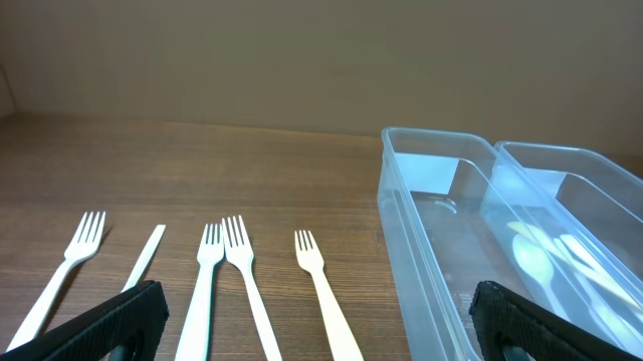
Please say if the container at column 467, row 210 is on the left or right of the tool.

right

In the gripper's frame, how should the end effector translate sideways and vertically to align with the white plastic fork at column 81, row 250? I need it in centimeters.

left 24.0; down 13.2

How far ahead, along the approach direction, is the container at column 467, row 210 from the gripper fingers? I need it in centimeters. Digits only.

30.6

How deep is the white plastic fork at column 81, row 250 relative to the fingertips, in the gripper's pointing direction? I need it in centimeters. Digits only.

18.8

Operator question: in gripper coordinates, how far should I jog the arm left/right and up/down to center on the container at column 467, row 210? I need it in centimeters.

right 19.6; down 15.6

